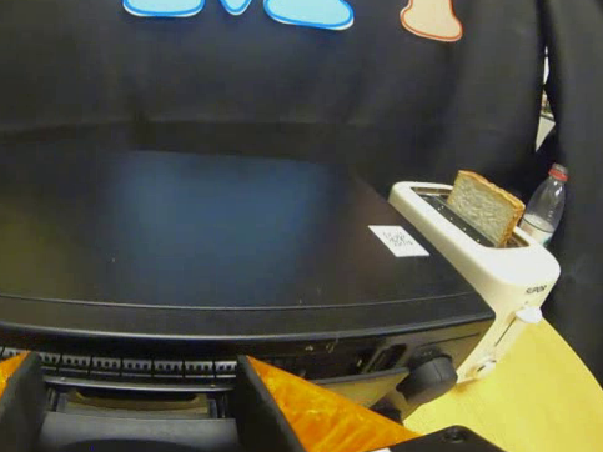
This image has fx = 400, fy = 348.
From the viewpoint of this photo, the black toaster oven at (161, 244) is 19.2cm away.
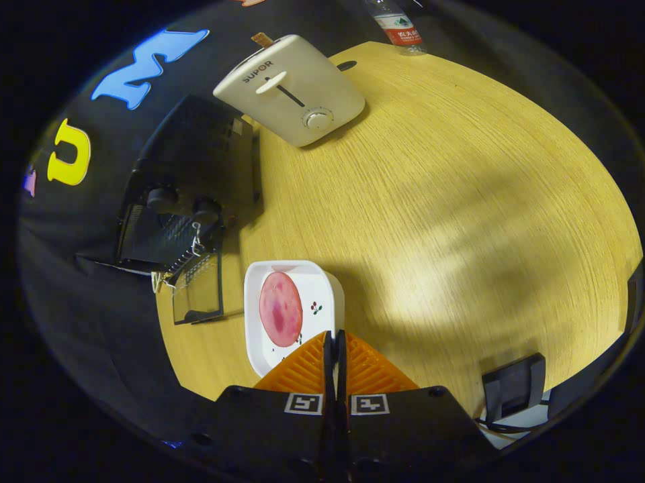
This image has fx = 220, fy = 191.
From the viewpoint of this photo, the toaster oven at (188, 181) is 22.2cm away.
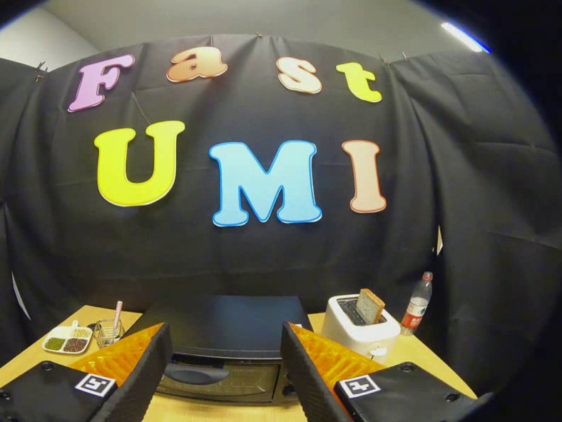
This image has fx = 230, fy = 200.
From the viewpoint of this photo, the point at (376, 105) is 83.1cm away.
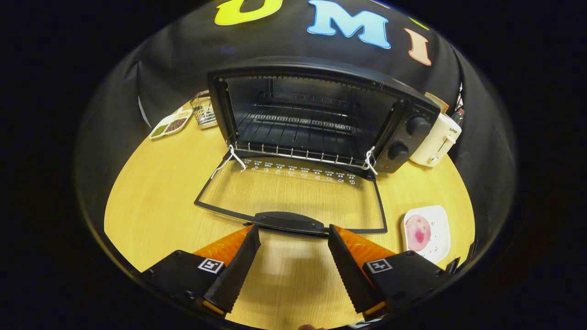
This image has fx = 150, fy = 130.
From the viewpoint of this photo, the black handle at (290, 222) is 15.6cm away.
